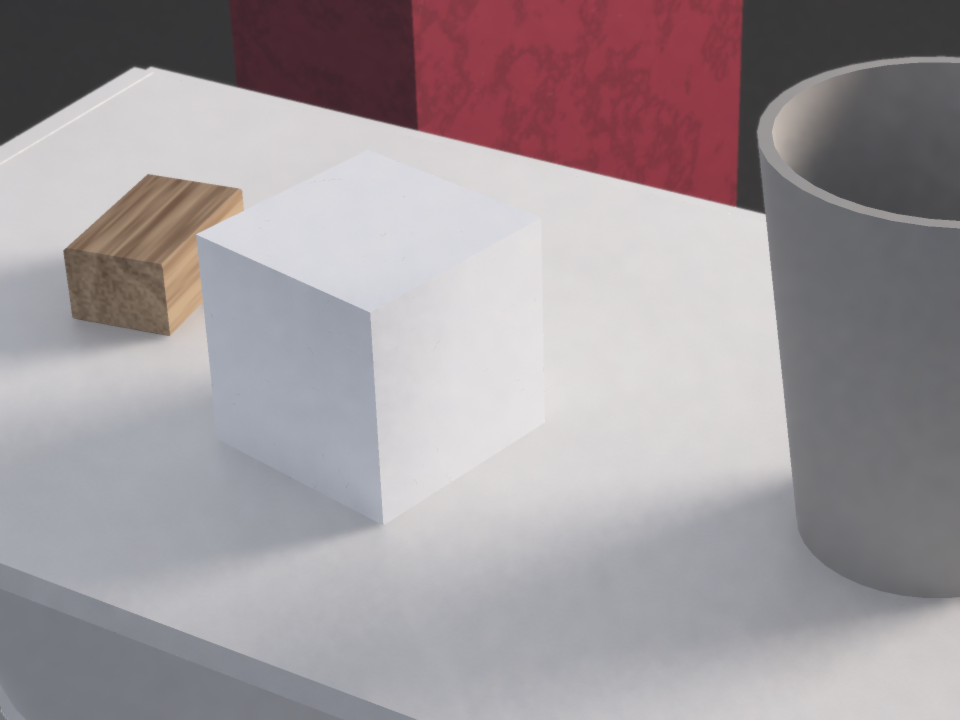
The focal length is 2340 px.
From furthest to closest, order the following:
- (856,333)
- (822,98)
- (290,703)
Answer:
1. (290,703)
2. (822,98)
3. (856,333)

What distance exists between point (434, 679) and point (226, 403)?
0.337 feet

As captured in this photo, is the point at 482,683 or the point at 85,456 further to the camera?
the point at 85,456

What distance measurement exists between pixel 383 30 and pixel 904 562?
52.79 inches

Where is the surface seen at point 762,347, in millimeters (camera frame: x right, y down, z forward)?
(71, -3, 588)

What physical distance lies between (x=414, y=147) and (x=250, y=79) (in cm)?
125.3

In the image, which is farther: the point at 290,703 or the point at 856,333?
the point at 290,703

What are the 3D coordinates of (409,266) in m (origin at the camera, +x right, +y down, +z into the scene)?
(-0.015, -0.021, 0.515)

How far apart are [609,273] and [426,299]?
0.121m

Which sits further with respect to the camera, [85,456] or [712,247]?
[712,247]

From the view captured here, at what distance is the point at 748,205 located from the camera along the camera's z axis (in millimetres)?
2925

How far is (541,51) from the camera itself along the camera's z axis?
6.245ft

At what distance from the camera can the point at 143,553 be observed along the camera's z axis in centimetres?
52.1

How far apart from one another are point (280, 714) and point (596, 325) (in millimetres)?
159

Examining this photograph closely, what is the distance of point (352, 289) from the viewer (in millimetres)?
507

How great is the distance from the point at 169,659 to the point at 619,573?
0.222m

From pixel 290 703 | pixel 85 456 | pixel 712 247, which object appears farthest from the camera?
pixel 290 703

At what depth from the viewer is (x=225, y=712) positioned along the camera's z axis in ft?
2.215

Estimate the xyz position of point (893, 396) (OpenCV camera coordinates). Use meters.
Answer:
(0.083, 0.007, 0.468)

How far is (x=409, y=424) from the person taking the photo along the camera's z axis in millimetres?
522

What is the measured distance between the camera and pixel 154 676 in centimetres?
68.4

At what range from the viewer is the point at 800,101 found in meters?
0.493

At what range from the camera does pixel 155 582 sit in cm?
51.1
